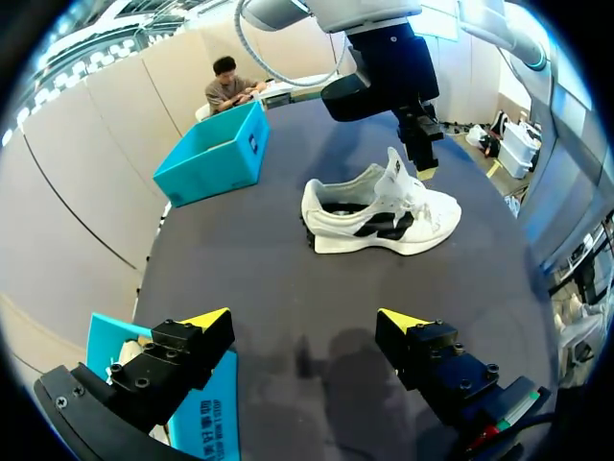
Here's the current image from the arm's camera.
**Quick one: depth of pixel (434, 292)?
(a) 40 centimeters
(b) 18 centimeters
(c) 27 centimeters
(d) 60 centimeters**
(c) 27 centimeters

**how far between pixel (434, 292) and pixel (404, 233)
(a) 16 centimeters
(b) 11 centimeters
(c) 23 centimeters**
(b) 11 centimeters

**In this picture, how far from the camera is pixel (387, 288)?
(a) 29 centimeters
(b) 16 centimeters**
(a) 29 centimeters

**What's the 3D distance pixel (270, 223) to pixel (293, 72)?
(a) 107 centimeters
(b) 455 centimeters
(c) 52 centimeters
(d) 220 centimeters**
(d) 220 centimeters

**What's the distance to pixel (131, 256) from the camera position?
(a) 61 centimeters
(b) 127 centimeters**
(b) 127 centimeters

